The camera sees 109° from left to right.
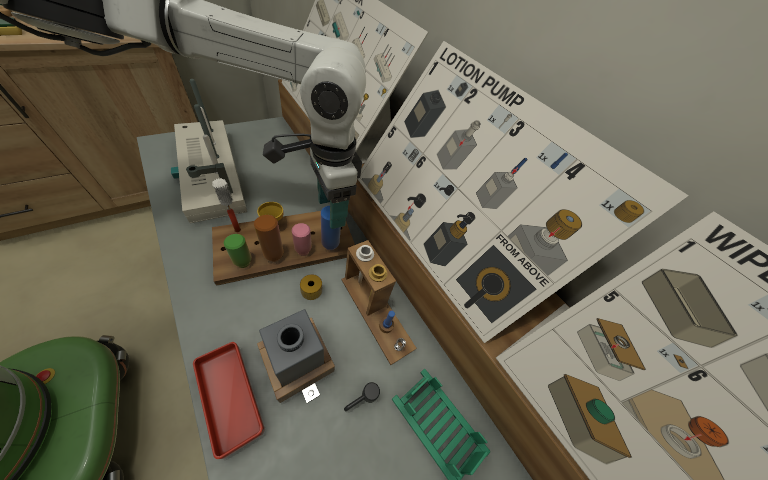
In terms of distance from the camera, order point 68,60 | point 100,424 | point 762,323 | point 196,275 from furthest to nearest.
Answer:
point 68,60 > point 100,424 > point 196,275 > point 762,323

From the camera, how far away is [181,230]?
60.9cm

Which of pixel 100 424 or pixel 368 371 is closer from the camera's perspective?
pixel 368 371

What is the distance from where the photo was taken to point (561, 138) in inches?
14.57

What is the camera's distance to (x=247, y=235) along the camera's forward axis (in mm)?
608

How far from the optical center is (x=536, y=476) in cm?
42.5

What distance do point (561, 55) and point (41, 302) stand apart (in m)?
1.98

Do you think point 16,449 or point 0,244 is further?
point 0,244

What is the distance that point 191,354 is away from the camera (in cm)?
46.7

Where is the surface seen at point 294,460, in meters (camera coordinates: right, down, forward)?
(-0.131, 0.323, 0.405)

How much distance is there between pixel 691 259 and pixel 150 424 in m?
1.53

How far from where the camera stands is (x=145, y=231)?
1484 millimetres

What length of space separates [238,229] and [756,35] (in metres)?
0.78

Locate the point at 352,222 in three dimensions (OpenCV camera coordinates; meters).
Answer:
(-0.080, -0.045, 0.704)

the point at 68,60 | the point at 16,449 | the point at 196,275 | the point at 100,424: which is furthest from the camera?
the point at 68,60

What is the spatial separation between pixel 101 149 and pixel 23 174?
290mm

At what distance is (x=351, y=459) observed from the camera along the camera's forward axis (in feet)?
1.37

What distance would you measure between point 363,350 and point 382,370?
0.05 m

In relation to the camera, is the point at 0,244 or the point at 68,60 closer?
the point at 68,60

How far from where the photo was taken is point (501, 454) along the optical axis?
452 mm

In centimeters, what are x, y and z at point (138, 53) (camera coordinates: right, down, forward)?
(-96.7, -73.5, 109.0)

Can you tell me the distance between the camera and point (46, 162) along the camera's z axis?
3.881ft

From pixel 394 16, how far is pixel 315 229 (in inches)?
18.48
